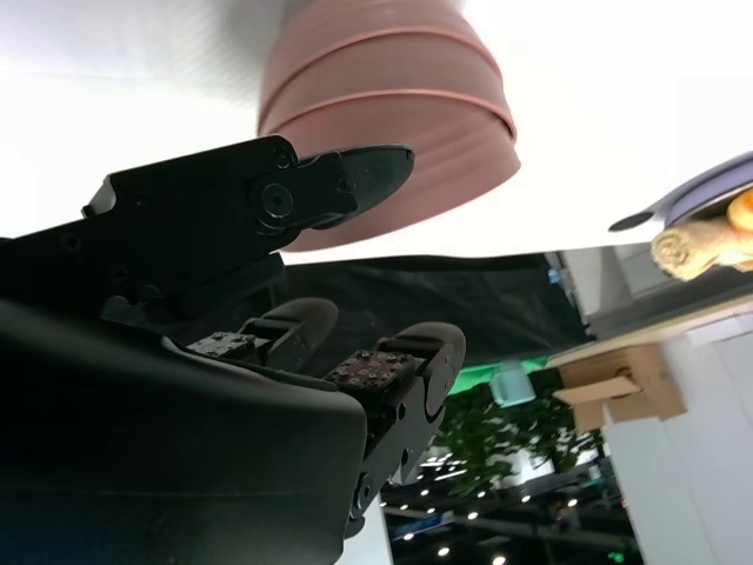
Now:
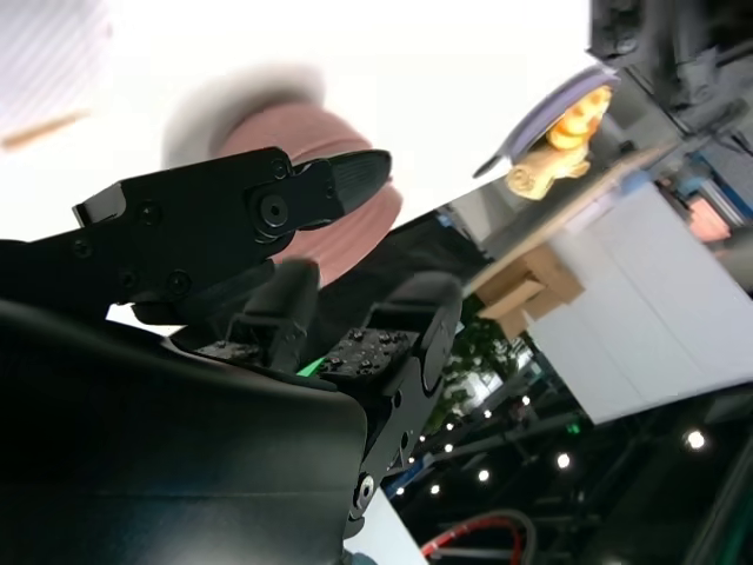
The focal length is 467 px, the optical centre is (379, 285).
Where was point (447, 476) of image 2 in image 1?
[460, 542]
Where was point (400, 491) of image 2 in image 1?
[408, 536]
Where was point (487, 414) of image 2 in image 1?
[525, 499]
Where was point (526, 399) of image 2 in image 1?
[573, 501]
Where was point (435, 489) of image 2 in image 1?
[444, 551]
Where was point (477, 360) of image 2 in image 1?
[533, 439]
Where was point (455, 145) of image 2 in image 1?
[603, 178]
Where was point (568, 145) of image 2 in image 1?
[750, 226]
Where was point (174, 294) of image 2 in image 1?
on the gripper
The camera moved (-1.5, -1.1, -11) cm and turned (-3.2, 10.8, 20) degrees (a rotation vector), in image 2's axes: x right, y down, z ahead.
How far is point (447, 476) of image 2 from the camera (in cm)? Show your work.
Match in image 1: (460, 542)
Lens distortion: small
Without the rotation = (460, 542) rotated by (3.2, -10.8, -20) degrees = (446, 477)
Disparity in x = 446 − 447 = -1 px, too small to triangulate
Depth by eye ≈ 509.3 cm
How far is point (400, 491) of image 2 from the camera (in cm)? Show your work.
Match in image 1: (408, 536)
Lens distortion: small
Without the rotation = (408, 536) rotated by (3.2, -10.8, -20) degrees = (399, 492)
Disparity in x = 399 − 400 = -1 px, too small to triangulate
Depth by eye ≈ 514.9 cm
